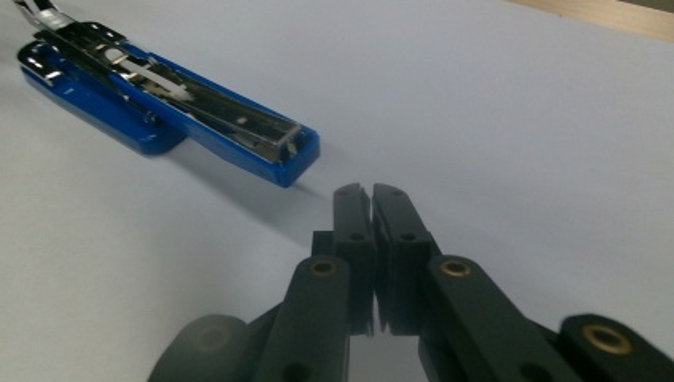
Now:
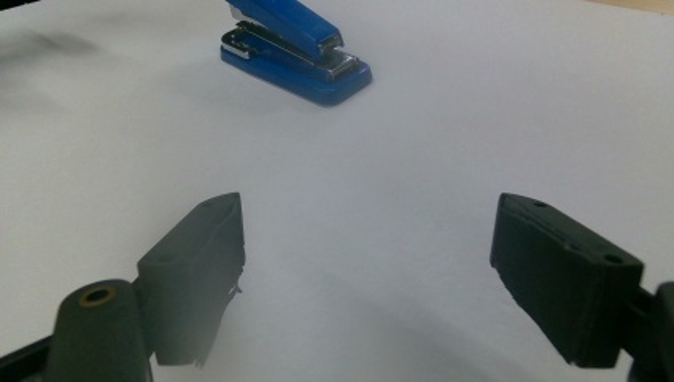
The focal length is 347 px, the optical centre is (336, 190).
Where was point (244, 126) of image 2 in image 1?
[29, 194]
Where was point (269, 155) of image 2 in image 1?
[53, 242]
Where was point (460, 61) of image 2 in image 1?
[331, 80]
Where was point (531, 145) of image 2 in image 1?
hidden
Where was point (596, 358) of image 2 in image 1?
on the gripper
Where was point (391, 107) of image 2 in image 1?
hidden
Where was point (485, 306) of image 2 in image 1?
out of view
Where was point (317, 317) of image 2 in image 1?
out of view
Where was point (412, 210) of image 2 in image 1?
hidden
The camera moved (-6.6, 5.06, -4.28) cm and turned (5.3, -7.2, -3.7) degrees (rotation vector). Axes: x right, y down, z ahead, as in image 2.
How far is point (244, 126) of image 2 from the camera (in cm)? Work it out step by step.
In image 1: (29, 194)
Lens distortion: small
With the camera's turn undone = (29, 194) rotated by (-5.3, 7.2, 3.7) degrees = (98, 208)
Parallax in x = 98 - 244 = -146 px
Pixels from centre = 98 - 336 = -238 px
Depth = (focal length · move right - pixels from centre · move ahead) / parallax = (347 · (-6.6) - (-238) · (-4.28)) / (-146) = (-2290.2 - 1018.64) / (-146) = -3308.84 / (-146) = 22.7 cm
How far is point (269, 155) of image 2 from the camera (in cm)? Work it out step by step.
In image 1: (53, 242)
Lens distortion: small
With the camera's turn undone = (53, 242) rotated by (-5.3, 7.2, 3.7) degrees = (112, 253)
Parallax in x = 112 - 269 = -157 px
Pixels from centre = 112 - 336 = -224 px
Depth = (focal length · move right - pixels from centre · move ahead) / parallax = (347 · (-6.6) - (-224) · (-4.28)) / (-157) = (-2290.2 - 958.72) / (-157) = -3248.92 / (-157) = 20.7 cm
